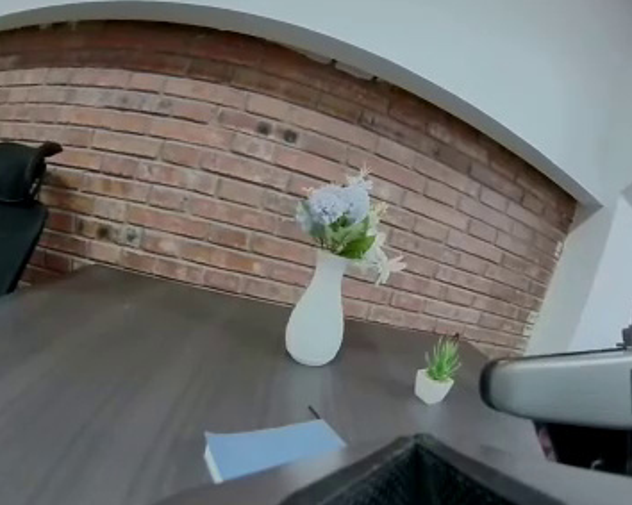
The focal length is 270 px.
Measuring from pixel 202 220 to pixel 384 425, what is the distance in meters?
0.68

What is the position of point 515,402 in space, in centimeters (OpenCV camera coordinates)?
(7.6, 5.8, 7.5)

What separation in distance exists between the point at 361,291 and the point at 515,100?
741 millimetres

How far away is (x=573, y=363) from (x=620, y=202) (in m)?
1.14

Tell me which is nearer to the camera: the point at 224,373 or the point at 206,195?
the point at 224,373

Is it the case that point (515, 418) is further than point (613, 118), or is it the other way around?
point (613, 118)

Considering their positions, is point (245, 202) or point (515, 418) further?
point (245, 202)

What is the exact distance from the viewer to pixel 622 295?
61.8 centimetres

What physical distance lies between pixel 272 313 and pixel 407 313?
0.42 meters

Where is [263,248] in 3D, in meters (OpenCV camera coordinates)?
(-0.144, -0.011, 0.779)

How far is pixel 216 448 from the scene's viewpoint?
0.25 meters

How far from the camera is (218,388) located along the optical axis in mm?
360

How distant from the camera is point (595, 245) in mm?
649

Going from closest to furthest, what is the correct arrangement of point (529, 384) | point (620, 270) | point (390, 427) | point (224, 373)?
point (529, 384)
point (390, 427)
point (224, 373)
point (620, 270)

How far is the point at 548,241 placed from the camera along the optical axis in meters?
0.80

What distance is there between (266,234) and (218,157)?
24.2cm

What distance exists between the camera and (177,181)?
2.471 feet

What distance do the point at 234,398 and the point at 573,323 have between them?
108.1 centimetres

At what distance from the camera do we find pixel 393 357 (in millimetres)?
571

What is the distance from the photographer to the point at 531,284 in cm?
81.6

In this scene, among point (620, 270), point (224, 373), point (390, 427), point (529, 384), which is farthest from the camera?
point (620, 270)

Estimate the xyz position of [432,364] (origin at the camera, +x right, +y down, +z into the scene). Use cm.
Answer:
(19.4, 19.3, 40.5)

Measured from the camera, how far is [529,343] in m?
0.83
